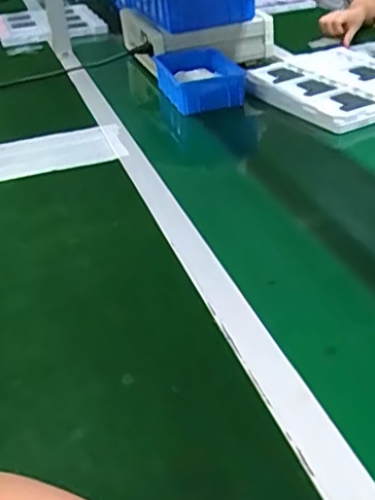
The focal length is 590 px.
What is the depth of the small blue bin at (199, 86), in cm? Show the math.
Endpoints: (157, 80), (245, 80)
True size ≈ 17.6 cm
Apparent size = 245 - 157 = 88 px
Depth = focal length · true size / apparent size = 590 · 17.6 / 88 = 118.0 cm
